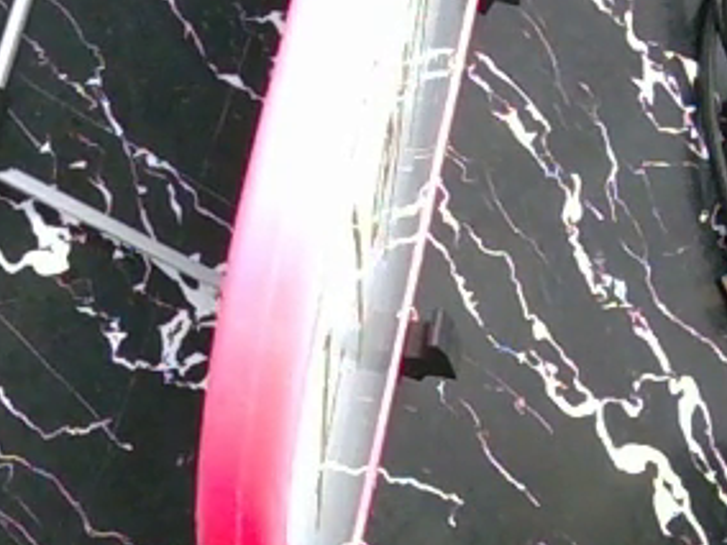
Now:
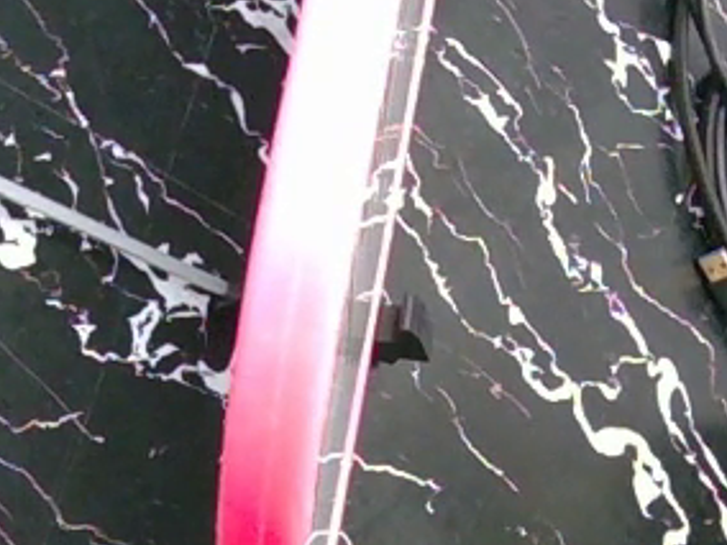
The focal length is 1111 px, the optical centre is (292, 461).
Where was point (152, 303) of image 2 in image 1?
[182, 311]
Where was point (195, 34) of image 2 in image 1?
[230, 45]
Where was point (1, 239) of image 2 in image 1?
[35, 245]
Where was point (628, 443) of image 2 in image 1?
[649, 461]
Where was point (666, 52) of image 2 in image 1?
[693, 71]
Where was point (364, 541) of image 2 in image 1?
out of view
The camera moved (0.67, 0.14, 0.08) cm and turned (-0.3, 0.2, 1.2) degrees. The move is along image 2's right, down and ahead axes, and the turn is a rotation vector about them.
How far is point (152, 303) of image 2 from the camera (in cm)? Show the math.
In image 1: (182, 311)
Lens distortion: small
With the camera's turn undone = (182, 311) rotated by (0.3, -0.2, -1.2) degrees = (175, 307)
Parallax in x = 175 - 152 = 23 px
Pixels from centre = 175 - 292 = -117 px
Depth = (focal length * move right - pixels from centre * move ahead) / parallax = (1111 * 0.67 - (-117) * 0.08) / 23 = (744.37 - (-9.36)) / 23 = 753.73 / 23 = 32.8 cm
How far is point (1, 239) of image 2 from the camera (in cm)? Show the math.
In image 1: (35, 245)
Lens distortion: small
With the camera's turn undone = (35, 245) rotated by (0.3, -0.2, -1.2) degrees = (26, 244)
Parallax in x = 26 - 1 = 25 px
Pixels from centre = 26 - 292 = -266 px
Depth = (focal length * move right - pixels from centre * move ahead) / parallax = (1111 * 0.67 - (-266) * 0.08) / 25 = (744.37 - (-21.28)) / 25 = 765.65 / 25 = 30.6 cm
